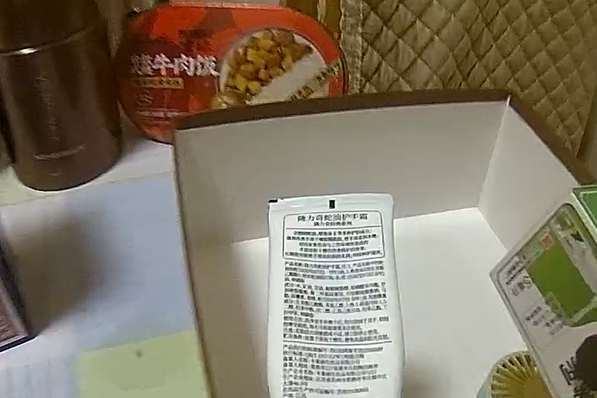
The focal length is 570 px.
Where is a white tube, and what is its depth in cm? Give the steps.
Location: (334, 304)
Endpoints: (269, 385), (400, 382)
Apparent size = sqrt((400 - 269)^2 + (385 - 382)^2) = 131 px
True size: about 3.6 cm
Distance = focal length * true size / apparent size = 570 * 3.6 / 131 = 15.7 cm
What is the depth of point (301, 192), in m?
0.406
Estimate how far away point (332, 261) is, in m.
0.174
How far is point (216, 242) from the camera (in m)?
0.418
